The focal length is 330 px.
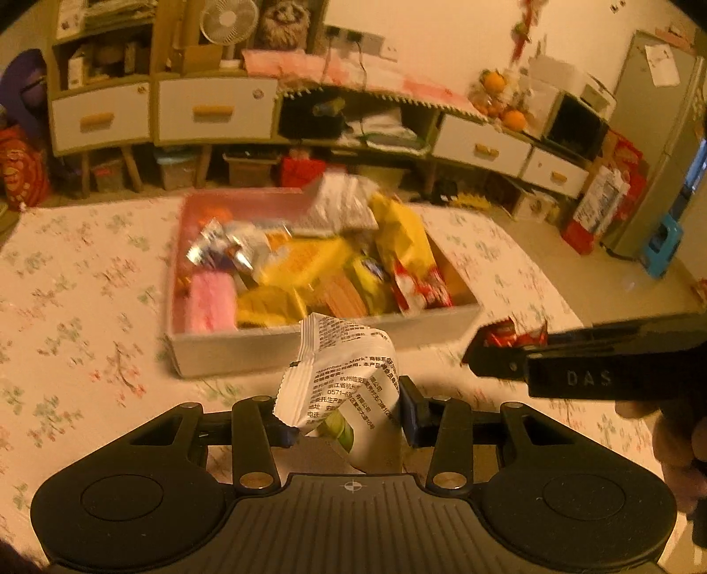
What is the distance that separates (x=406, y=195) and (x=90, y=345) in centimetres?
122.1

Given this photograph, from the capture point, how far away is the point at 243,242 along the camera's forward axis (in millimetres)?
278

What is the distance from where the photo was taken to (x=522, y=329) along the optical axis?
13.59 inches

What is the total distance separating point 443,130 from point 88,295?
114.1cm

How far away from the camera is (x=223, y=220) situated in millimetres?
341

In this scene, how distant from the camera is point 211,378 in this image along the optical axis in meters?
0.224

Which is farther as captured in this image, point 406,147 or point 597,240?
point 597,240

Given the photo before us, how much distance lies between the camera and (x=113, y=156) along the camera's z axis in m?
0.804

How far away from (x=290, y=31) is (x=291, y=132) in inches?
17.05

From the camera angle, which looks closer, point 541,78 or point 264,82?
point 264,82

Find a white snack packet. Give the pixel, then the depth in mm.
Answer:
(349, 384), 115 mm

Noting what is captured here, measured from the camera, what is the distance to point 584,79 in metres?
0.879

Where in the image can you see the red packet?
(513, 336)

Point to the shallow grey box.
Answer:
(283, 347)

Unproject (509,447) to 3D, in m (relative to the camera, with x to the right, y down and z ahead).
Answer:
(0.040, 0.037, 0.073)

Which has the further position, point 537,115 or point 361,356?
point 537,115

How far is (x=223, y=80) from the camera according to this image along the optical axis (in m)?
0.734

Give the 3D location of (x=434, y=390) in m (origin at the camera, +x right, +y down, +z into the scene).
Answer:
(0.065, 0.070, 0.259)

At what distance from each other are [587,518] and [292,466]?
0.614 feet

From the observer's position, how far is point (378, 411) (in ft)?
0.395
